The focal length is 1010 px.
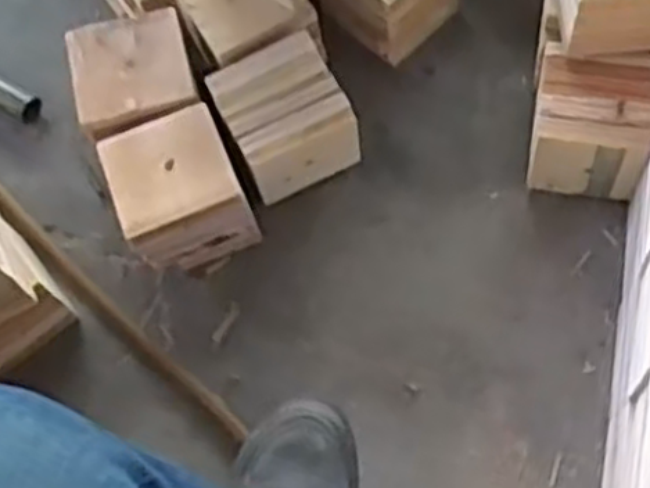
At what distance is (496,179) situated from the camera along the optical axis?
85.3 centimetres

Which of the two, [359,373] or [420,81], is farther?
[420,81]

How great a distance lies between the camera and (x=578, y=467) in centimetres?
75.5

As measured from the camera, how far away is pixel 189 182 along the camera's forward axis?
0.778m

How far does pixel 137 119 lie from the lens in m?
0.807

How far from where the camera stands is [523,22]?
35.90 inches

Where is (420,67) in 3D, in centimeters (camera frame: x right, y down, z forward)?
(8.7, -16.0, 90.3)

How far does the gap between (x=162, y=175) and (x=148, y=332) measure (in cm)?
13.2

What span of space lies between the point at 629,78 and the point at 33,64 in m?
0.545

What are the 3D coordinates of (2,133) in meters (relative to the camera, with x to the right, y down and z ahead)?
(-0.292, -0.100, 0.927)

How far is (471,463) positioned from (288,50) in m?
0.358

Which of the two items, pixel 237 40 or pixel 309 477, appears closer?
pixel 309 477

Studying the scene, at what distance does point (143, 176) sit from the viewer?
78.5cm

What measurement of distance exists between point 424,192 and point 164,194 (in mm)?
222

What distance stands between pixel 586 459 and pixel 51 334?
1.416 feet

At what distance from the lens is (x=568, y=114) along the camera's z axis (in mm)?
762

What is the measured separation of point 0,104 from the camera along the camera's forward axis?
92.6 cm

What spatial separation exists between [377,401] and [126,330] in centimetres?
21.2

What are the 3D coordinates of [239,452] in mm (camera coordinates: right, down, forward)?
(-63, 154, 760)

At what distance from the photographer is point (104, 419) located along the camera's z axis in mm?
792

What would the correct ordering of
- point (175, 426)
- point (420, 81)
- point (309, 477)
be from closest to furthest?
point (309, 477) < point (175, 426) < point (420, 81)

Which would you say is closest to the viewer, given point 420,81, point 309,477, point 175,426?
point 309,477
